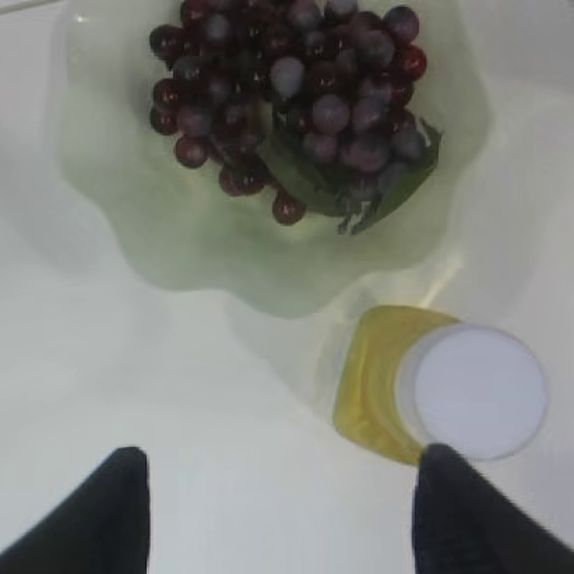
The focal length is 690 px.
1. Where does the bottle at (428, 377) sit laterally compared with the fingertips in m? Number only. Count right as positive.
+0.041
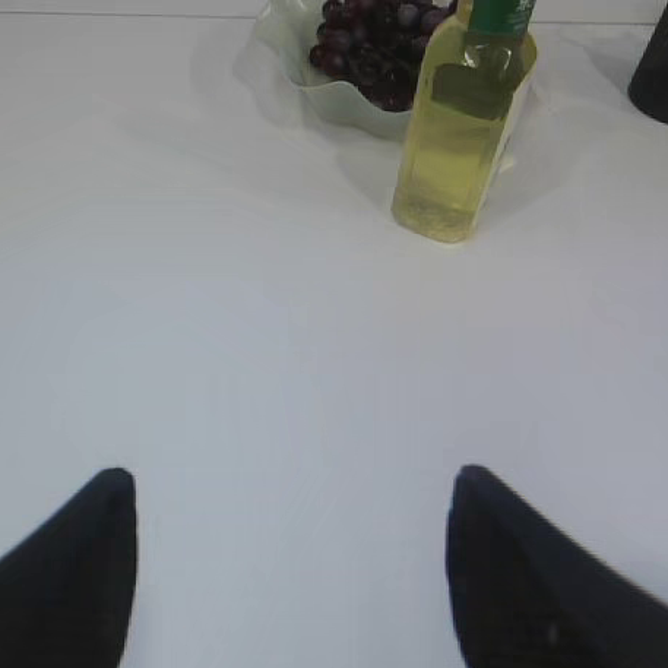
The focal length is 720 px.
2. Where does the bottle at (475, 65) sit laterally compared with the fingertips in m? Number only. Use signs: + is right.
+0.106
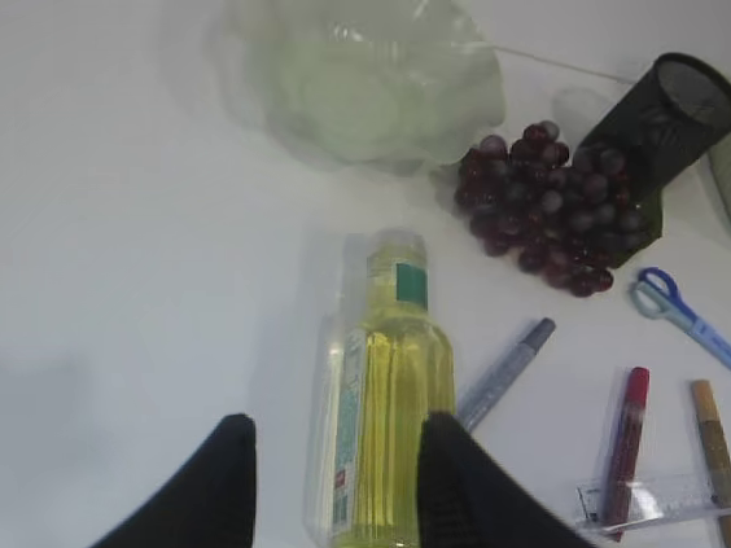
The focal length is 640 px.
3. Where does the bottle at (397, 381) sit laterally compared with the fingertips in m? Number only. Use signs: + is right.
+0.036
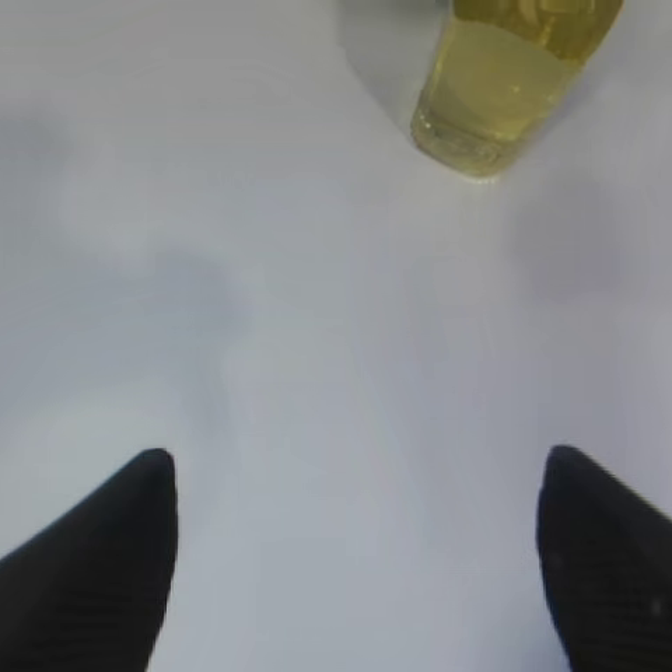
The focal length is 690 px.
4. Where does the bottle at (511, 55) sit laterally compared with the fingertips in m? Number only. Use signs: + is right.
+0.062
